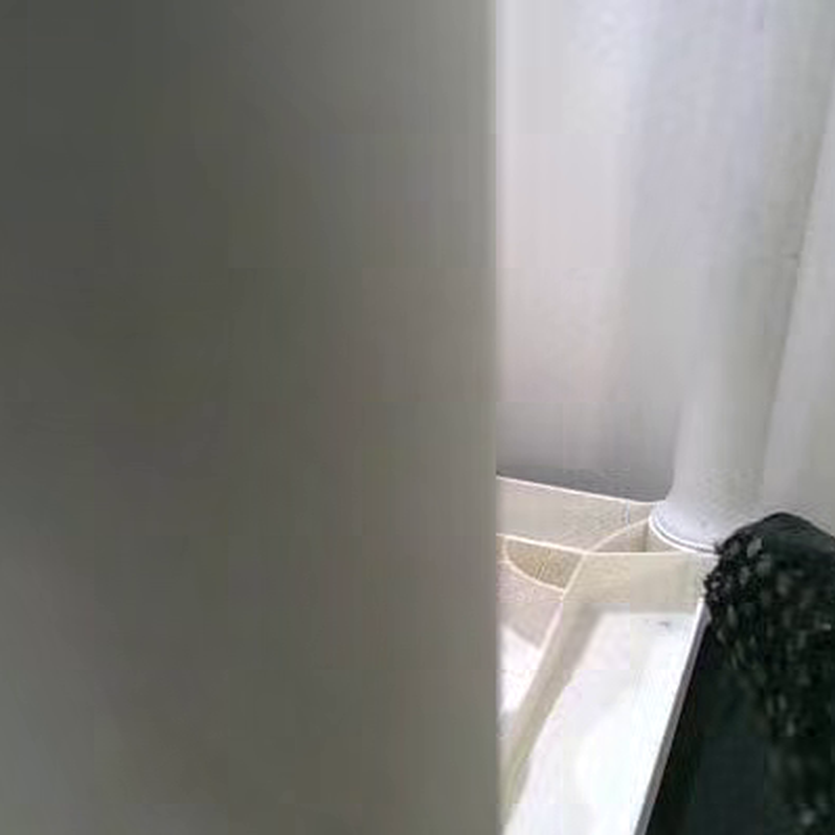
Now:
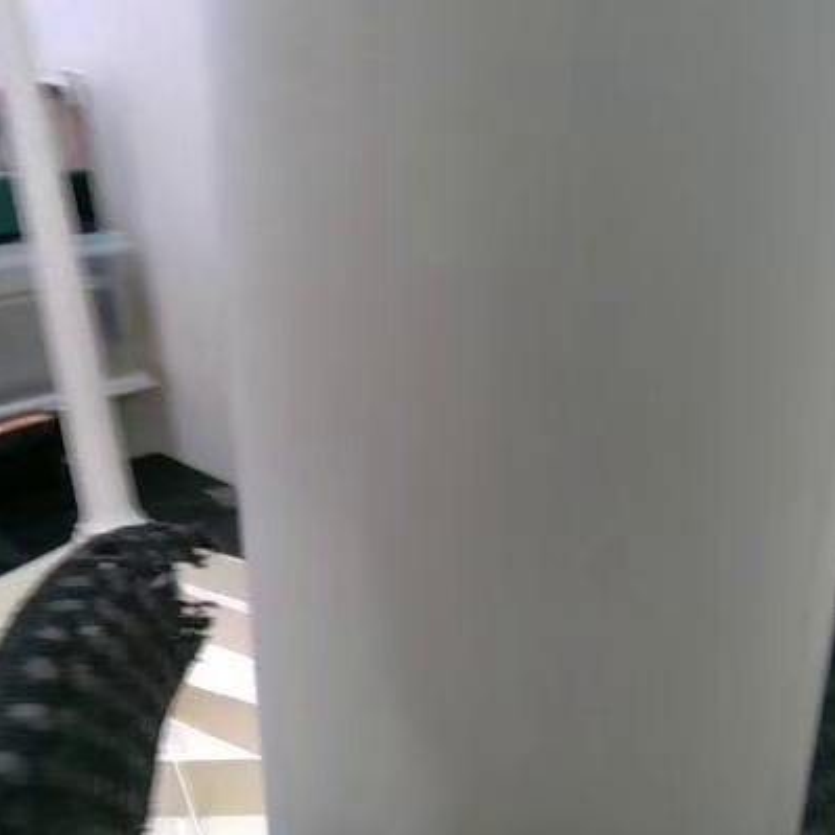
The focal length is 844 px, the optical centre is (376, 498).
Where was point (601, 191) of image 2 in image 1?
out of view
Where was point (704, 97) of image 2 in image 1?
out of view
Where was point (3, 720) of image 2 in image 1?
out of view
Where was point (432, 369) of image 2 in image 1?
out of view
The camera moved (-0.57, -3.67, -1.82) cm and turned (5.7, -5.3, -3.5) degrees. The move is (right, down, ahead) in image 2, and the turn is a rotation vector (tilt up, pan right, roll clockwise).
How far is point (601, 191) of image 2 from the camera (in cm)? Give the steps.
Same point in image 1: out of view, so can't triangulate
Estimated depth ~ 4.6 cm
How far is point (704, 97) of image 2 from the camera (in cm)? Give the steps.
Same point in image 1: out of view, so can't triangulate
Estimated depth ~ 4.4 cm
